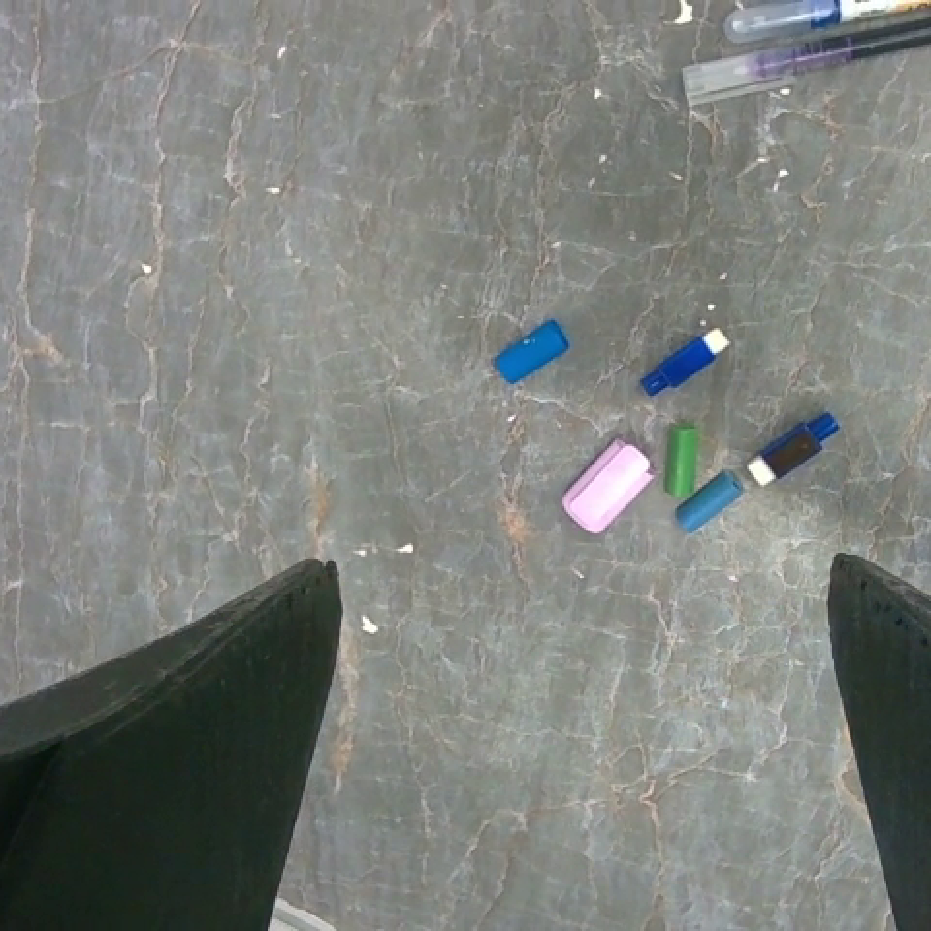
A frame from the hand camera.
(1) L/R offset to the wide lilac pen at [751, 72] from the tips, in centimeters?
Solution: Roughly 6.7 cm to the right.
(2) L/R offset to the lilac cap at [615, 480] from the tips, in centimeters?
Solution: Roughly 1.4 cm to the right.
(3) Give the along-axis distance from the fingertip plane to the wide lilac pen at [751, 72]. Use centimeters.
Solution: The wide lilac pen at [751, 72] is 24.9 cm ahead.
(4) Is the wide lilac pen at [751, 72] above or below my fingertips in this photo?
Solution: The wide lilac pen at [751, 72] appears above the fingertips in the photo.
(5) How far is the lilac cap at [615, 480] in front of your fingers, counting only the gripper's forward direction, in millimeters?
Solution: The lilac cap at [615, 480] is 148 mm ahead.
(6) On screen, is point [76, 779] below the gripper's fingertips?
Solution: Yes.
